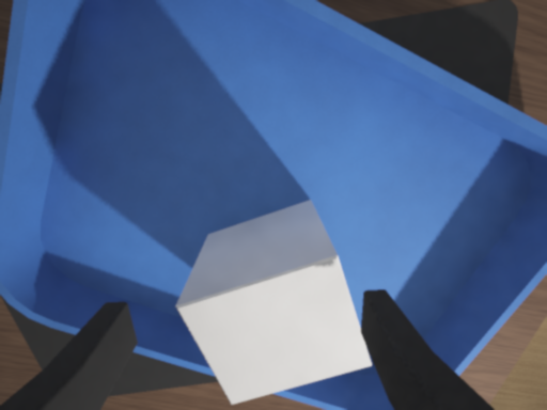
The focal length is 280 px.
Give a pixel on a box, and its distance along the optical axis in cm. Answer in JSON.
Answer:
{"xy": [272, 305], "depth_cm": 10.6}

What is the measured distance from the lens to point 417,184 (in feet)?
0.523

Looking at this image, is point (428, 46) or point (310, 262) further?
point (428, 46)

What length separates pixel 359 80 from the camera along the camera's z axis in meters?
0.141

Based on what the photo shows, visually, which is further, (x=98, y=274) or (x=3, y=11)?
(x=98, y=274)

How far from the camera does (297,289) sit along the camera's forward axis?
104 millimetres

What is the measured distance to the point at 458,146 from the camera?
153 mm

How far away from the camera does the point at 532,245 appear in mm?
153

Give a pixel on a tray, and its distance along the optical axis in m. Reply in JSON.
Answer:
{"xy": [248, 140], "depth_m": 0.149}

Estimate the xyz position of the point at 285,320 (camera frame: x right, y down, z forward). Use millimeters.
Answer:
(5, 44, 108)

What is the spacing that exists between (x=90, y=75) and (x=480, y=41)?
19.1cm

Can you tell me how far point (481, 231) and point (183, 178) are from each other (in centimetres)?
17.7

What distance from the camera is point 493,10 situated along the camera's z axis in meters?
0.135

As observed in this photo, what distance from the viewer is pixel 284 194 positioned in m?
0.160

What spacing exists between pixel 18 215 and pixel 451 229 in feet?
0.772

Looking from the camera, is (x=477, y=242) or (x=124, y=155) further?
(x=477, y=242)

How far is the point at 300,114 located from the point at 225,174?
51 millimetres

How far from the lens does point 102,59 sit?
13.5cm

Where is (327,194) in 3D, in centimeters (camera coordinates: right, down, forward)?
(3.0, -0.6, 16.0)
